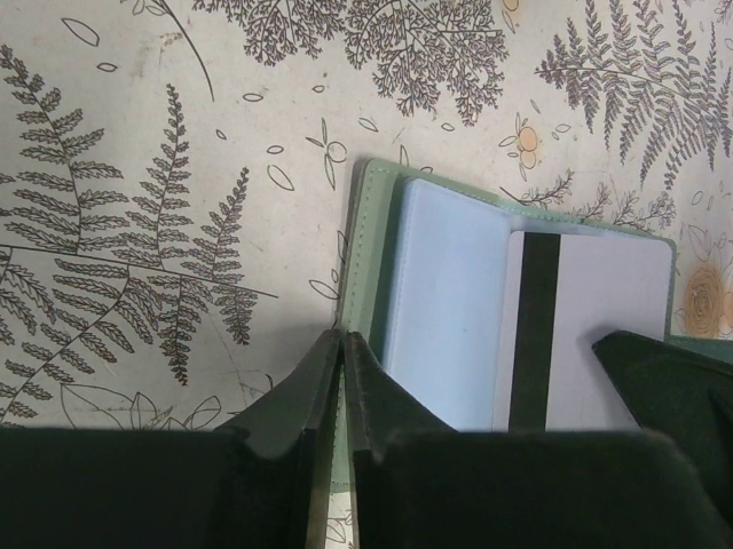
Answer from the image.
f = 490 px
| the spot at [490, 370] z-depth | 7.1 inches |
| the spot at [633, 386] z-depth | 6.6 inches |
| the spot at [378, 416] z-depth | 3.3 inches |
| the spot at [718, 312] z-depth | 10.9 inches |
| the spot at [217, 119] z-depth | 5.2 inches |
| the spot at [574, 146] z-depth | 8.3 inches |
